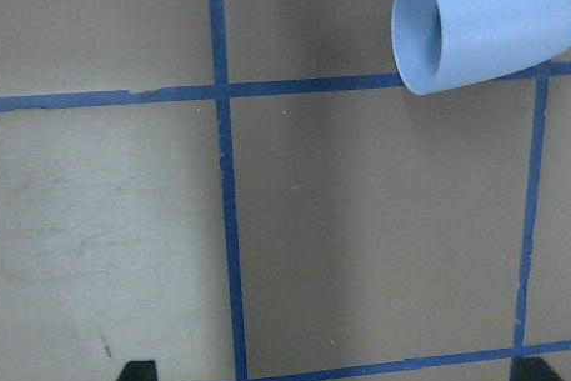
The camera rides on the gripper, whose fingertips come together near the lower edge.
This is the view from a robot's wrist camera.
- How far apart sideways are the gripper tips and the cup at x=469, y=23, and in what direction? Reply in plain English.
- For the fingers to line up with the cup at x=469, y=23, the hand should shift 89 mm to the right.
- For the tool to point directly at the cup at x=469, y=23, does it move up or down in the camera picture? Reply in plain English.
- In my own camera frame, to point at the cup at x=469, y=23 I have to go up.
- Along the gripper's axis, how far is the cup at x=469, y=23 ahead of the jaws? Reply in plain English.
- The along-axis distance from the fingertips to the cup at x=469, y=23 works out to 219 mm.
